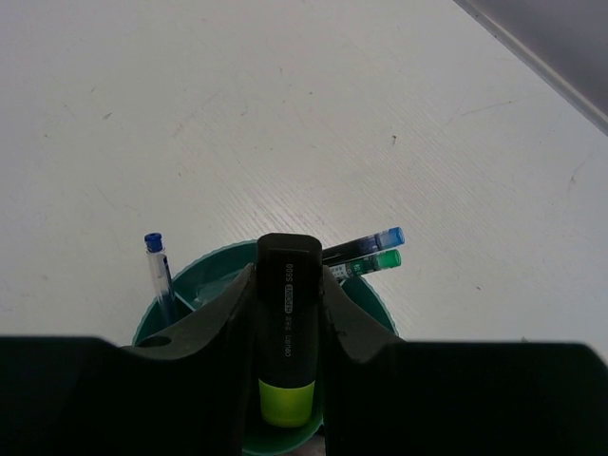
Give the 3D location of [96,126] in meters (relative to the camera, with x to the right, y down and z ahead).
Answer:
(-0.185, -0.095, 0.327)

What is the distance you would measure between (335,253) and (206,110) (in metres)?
0.209

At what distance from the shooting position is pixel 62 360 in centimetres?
3.3

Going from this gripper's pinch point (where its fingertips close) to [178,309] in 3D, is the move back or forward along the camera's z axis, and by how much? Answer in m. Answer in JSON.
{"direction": "forward", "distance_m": 0.057}

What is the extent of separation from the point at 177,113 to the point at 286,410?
27.8 centimetres

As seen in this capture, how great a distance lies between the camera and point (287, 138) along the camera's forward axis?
0.338 m

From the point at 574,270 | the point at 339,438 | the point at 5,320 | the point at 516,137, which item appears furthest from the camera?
the point at 516,137

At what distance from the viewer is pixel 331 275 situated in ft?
0.445

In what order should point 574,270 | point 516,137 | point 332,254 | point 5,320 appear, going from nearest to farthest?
1. point 332,254
2. point 5,320
3. point 574,270
4. point 516,137

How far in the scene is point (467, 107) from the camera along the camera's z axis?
361 millimetres

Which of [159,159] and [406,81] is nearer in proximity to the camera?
[159,159]

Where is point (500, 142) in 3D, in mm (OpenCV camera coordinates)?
(188, -87, 354)

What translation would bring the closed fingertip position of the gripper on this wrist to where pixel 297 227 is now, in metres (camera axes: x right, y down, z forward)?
(0.001, -0.022, 0.167)

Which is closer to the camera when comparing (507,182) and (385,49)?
(507,182)

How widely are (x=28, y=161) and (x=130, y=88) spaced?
0.354 feet

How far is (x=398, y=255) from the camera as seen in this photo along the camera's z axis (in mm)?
197

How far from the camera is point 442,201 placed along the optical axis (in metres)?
0.333

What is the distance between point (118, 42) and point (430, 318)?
381 millimetres

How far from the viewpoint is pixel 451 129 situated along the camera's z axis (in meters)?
0.353

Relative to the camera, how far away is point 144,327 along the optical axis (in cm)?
20.1

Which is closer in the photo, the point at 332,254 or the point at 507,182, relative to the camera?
the point at 332,254

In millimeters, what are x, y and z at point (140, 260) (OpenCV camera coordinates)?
(-133, 22, 300)

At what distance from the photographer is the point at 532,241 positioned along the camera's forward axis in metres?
0.330

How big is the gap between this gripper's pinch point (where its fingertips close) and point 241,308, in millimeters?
49

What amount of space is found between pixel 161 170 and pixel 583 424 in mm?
334

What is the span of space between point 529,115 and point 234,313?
38.6 centimetres

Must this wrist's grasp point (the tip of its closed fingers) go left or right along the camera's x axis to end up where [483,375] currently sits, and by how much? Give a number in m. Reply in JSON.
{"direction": "right", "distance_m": 0.022}
